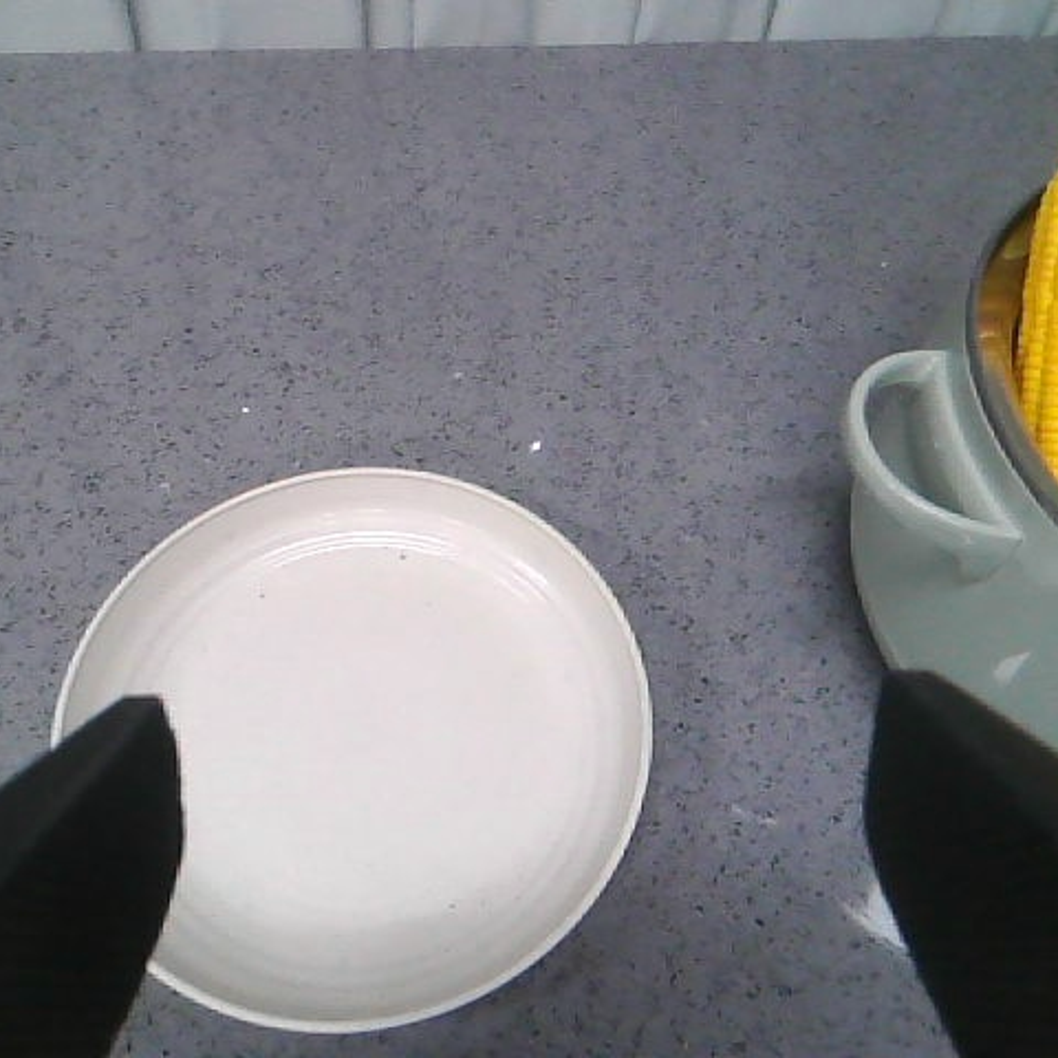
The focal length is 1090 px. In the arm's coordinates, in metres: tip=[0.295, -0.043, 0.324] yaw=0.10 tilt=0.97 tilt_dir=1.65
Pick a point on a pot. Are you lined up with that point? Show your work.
Pot: pixel (990, 585)
Going straight down, the gripper lands at: (464, 1055)
Offset right in the image ≈ 0.146 m
Offset up in the image ≈ 0.112 m
Image right, in the arm's axes = (cos(yaw), sin(yaw)) = (cos(0.10), sin(0.10)) = (0.995, 0.100)
Image up, in the arm's axes = (-sin(yaw), cos(yaw)) = (-0.100, 0.995)
Move = offset right × image right + offset up × image up = 0.146 × (0.995, 0.100) + 0.112 × (-0.100, 0.995) = (0.134, 0.126) m
Goal = tip + move = (0.295, -0.043) + (0.134, 0.126) = (0.429, 0.083) m
Length of the move = √(0.134² + 0.126²) = 0.184 m
Lined up (within 0.02 m)? 0.184 ≥ 0.02, so no
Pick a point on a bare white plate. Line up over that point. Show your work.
Bare white plate: pixel (397, 673)
Going straight down, the gripper lands at: (464, 1055)
Offset right in the image ≈ -0.028 m
Offset up in the image ≈ 0.119 m
Image right, in the arm's axes = (cos(yaw), sin(yaw)) = (cos(0.10), sin(0.10)) = (0.995, 0.100)
Image up, in the arm's axes = (-sin(yaw), cos(yaw)) = (-0.100, 0.995)
Move = offset right × image right + offset up × image up = -0.028 × (0.995, 0.100) + 0.119 × (-0.100, 0.995) = (-0.040, 0.116) m
Goal = tip + move = (0.295, -0.043) + (-0.040, 0.116) = (0.255, 0.073) m
Length of the move = √((-0.040)² + 0.116²) = 0.123 m
Lined up already (within 0.02 m)? 0.123 ≥ 0.02, so no
